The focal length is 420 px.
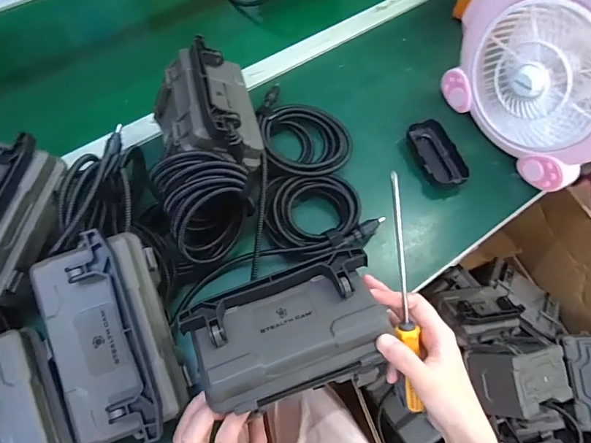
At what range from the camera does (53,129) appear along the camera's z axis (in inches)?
32.50

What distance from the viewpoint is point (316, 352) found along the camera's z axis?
1.162 ft

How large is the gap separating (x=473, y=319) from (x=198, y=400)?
492 mm

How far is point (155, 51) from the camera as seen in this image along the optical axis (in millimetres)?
855

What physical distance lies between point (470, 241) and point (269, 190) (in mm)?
274

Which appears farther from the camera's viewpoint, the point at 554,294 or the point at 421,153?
the point at 554,294

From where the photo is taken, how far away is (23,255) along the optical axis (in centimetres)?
42.1

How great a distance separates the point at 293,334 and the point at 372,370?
8.5cm

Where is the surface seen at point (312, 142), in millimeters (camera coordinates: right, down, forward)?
(23, -116, 626)

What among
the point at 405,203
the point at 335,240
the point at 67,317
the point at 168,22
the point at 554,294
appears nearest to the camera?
the point at 67,317

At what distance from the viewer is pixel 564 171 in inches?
22.25

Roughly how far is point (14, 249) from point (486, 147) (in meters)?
0.630

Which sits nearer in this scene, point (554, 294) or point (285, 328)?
point (285, 328)

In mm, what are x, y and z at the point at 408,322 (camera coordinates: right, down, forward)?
(104, 95, 401)

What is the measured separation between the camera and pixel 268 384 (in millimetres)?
355

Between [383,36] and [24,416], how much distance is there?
75.5cm

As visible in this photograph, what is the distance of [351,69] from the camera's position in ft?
2.396

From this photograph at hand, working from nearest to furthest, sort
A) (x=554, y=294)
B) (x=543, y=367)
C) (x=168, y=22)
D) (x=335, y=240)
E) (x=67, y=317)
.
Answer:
(x=67, y=317)
(x=335, y=240)
(x=543, y=367)
(x=168, y=22)
(x=554, y=294)

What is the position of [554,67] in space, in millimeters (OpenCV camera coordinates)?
(309, -186, 534)

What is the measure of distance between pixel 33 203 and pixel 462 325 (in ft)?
2.051

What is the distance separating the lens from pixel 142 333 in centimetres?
35.2

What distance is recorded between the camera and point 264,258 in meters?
0.530

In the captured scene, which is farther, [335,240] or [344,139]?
[344,139]
